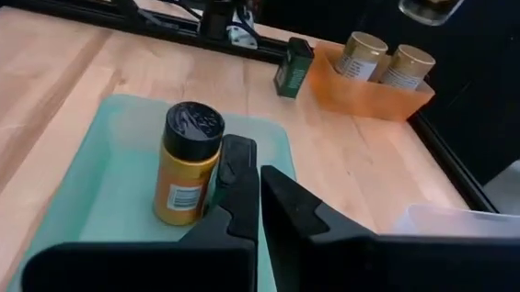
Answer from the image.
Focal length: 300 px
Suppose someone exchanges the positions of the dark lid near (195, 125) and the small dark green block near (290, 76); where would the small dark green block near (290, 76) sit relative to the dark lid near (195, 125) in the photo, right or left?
left
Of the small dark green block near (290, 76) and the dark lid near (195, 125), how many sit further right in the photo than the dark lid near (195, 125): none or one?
one
